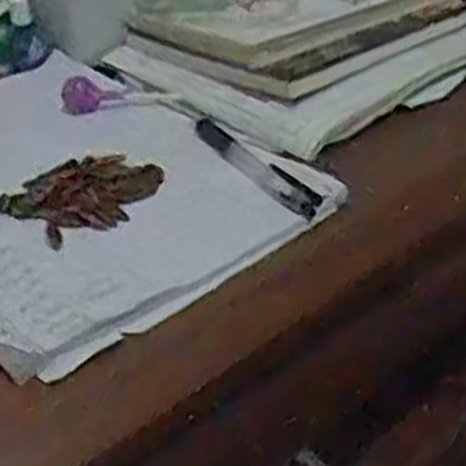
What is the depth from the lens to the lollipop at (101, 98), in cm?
63.3
